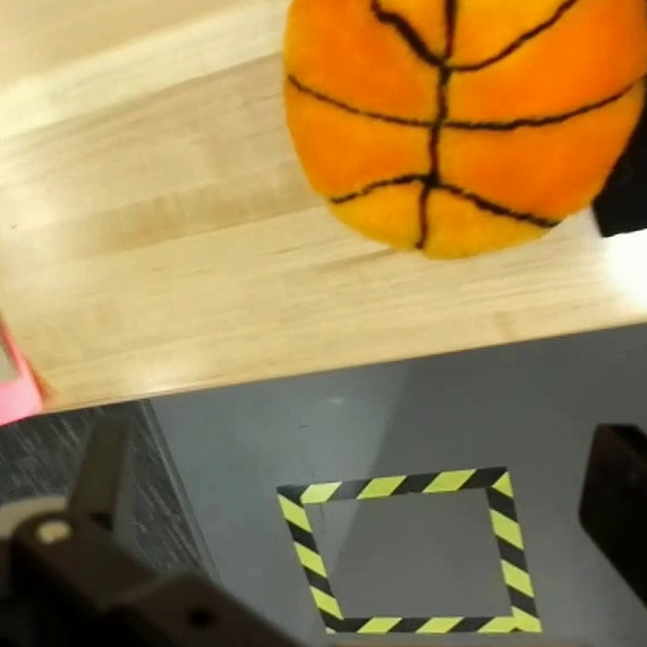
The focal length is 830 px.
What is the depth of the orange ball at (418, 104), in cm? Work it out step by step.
True span ≈ 12.5 cm
Opposite edges: (286, 104), (643, 104)
Apparent span = 643 - 286 = 357 px
Depth = focal length × true span / apparent span = 830 × 12.5 / 357 = 29.1 cm
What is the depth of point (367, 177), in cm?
30.0
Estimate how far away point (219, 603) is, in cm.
9.2
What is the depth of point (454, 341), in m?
0.435
